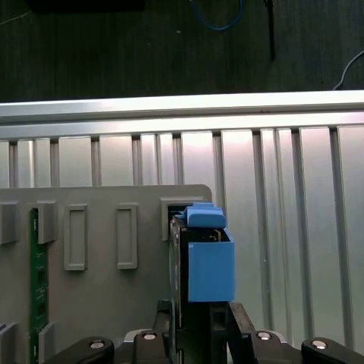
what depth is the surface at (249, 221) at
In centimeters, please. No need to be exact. 29 cm
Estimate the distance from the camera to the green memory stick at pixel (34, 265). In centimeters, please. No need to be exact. 25 cm
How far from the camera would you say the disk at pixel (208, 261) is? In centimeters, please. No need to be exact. 13 cm
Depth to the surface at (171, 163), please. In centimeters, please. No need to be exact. 29 cm
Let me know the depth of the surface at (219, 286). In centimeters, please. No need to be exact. 13 cm
